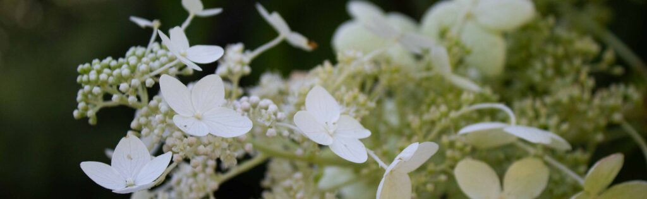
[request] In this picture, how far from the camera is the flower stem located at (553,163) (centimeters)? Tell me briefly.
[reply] It's 28.7 cm away.
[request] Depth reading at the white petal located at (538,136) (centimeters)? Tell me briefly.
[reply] I'd say 26.4 cm.
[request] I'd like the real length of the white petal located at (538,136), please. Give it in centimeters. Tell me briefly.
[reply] 2.0 cm.
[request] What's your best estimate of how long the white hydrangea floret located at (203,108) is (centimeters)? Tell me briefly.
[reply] Roughly 2.7 cm.
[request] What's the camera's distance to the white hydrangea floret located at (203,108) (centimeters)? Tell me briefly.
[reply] Roughly 24.0 cm.
